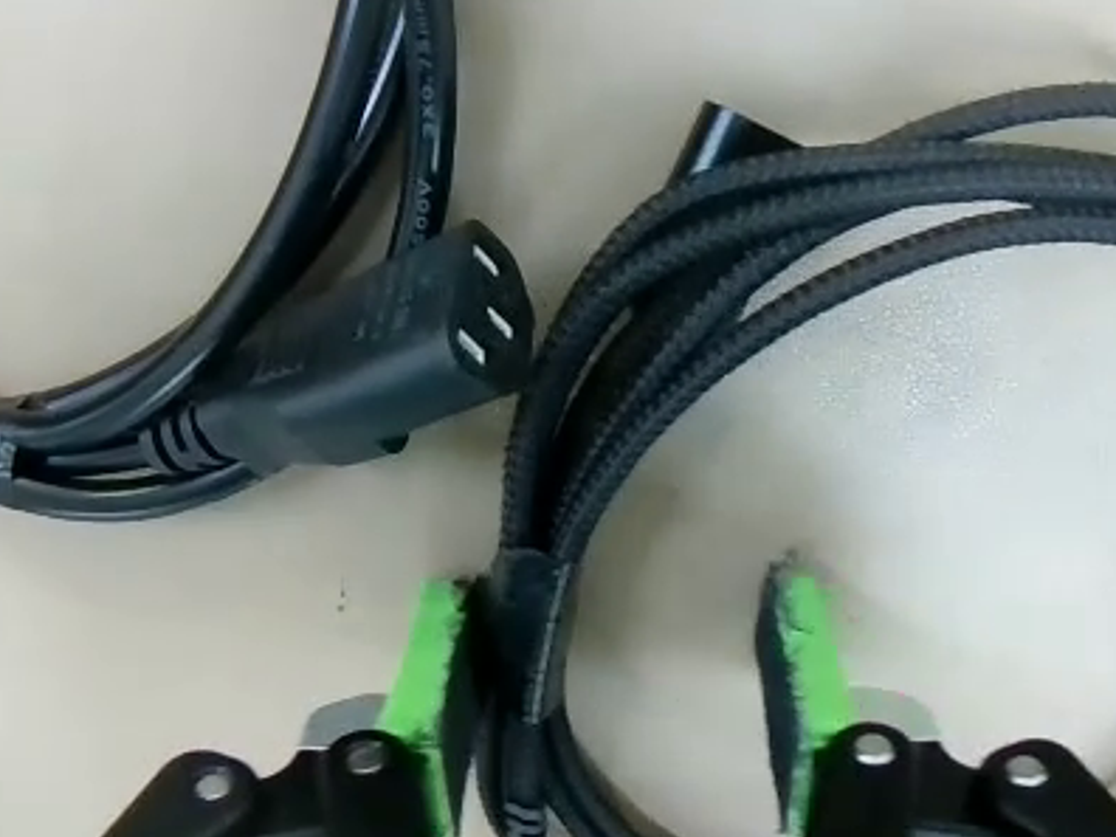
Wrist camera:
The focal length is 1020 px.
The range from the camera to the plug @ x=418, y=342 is 0.111 m.
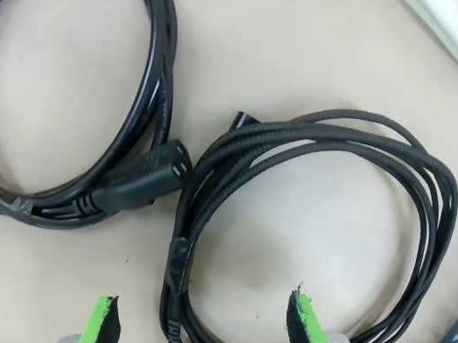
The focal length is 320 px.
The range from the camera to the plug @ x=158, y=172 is 0.123 m.
